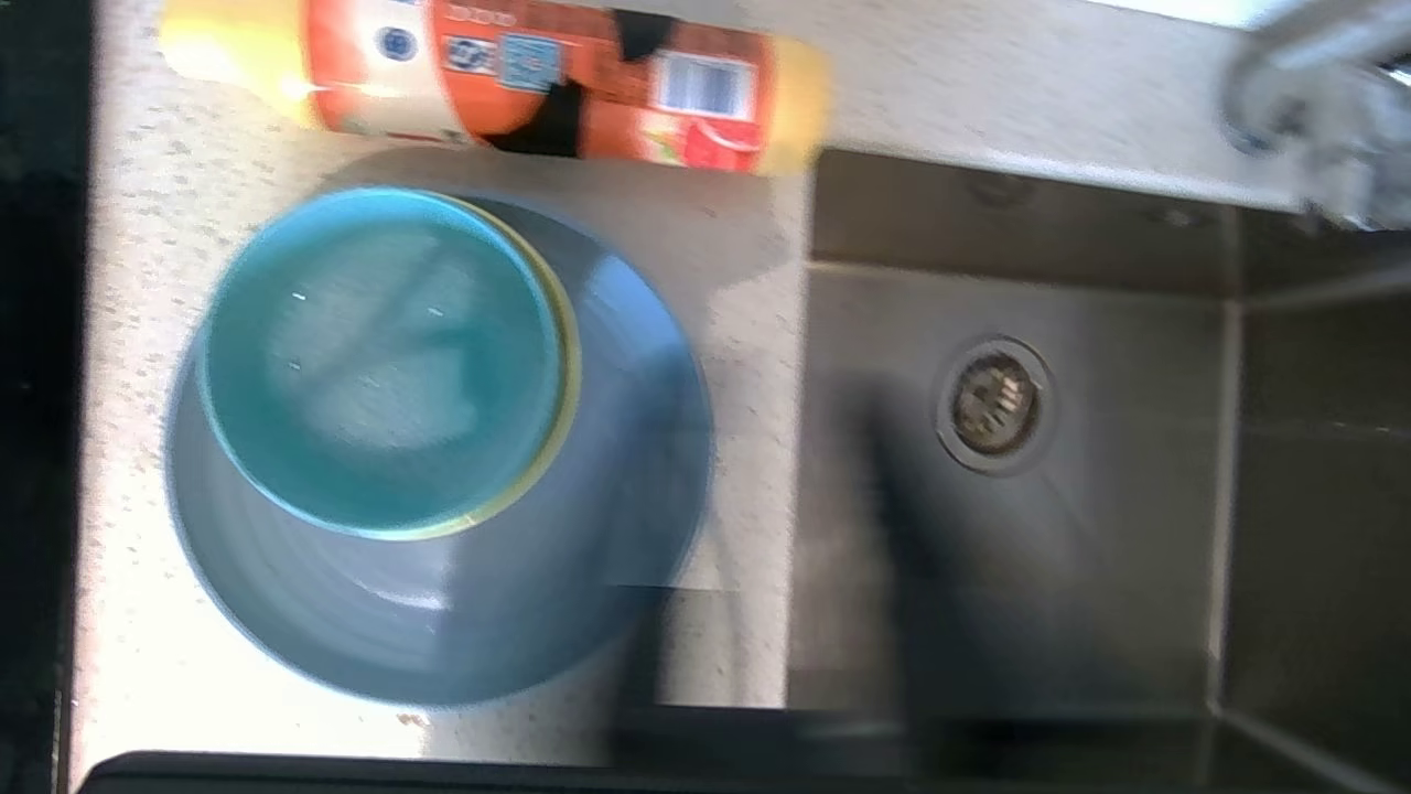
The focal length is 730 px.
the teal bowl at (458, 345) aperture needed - 115 millimetres
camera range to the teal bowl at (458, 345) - 261 millimetres
